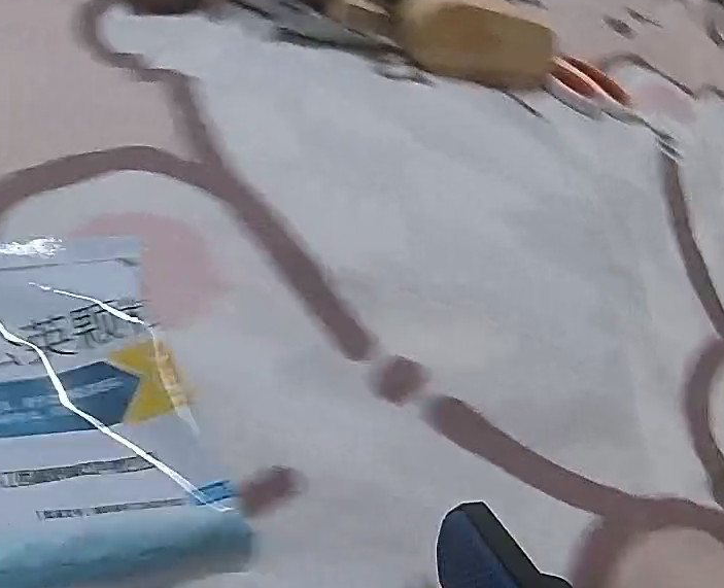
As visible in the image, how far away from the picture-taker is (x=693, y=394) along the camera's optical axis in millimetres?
194

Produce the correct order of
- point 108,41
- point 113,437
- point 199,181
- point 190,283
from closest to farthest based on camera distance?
point 113,437 < point 190,283 < point 199,181 < point 108,41

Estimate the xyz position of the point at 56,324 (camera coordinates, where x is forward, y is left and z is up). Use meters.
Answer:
(0.128, 0.067, -0.006)

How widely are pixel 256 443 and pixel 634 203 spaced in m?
0.198

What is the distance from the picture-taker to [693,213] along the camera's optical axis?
0.266 m

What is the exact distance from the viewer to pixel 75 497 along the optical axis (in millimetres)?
102

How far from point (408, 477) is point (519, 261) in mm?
91

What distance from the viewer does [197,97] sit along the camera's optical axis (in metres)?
0.214

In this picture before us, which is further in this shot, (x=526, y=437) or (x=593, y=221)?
(x=593, y=221)

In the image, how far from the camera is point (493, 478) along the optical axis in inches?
5.91

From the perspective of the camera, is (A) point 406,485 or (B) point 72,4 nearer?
(A) point 406,485

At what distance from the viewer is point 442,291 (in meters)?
0.185

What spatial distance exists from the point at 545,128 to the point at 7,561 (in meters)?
0.265

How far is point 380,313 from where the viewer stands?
0.173m

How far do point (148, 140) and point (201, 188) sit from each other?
1.09 inches

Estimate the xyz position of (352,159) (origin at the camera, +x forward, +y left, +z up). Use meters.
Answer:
(0.215, 0.002, 0.046)

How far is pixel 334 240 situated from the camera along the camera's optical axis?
185 mm

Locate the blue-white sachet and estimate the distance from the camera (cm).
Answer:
(52,418), 11.1 cm
